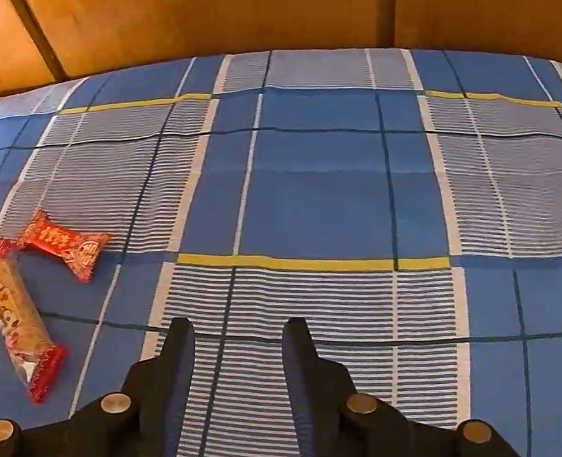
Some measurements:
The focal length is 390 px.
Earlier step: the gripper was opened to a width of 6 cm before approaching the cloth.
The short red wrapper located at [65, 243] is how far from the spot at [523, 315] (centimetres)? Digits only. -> 30
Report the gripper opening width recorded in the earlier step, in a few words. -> 6 cm
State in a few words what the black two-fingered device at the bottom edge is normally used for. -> Gripping and picking up objects
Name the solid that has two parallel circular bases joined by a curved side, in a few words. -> A cylinder
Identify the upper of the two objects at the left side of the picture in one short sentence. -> It is a small item in a shiny red wrapper with twisted or crimped ends.
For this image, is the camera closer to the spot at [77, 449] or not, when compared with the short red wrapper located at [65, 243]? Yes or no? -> yes
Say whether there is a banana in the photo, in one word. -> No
